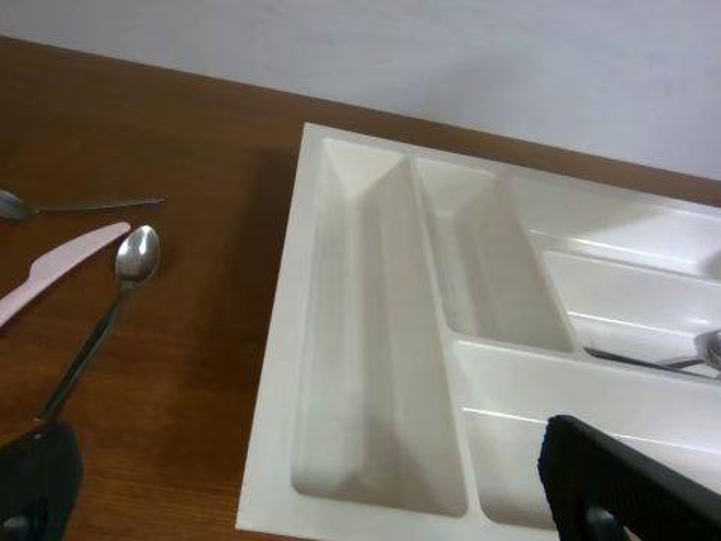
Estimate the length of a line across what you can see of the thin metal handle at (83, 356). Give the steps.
Real span ≈ 8.7 cm
Endpoints: (42, 420), (125, 294)
Span in the image = √((125 − 42)² + (420 − 294)²) = 151 px
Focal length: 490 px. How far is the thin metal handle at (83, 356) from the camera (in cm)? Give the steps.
Depth = focal length × real span / span in the image = 490 × 8.7 / 151 = 28.2 cm
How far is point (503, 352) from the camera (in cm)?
25.9
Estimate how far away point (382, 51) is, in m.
0.560
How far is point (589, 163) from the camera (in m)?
0.603
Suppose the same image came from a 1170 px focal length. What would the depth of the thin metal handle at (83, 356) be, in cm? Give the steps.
Depth = focal length × real span / span in the image = 1170 × 8.7 / 151 = 67.4 cm
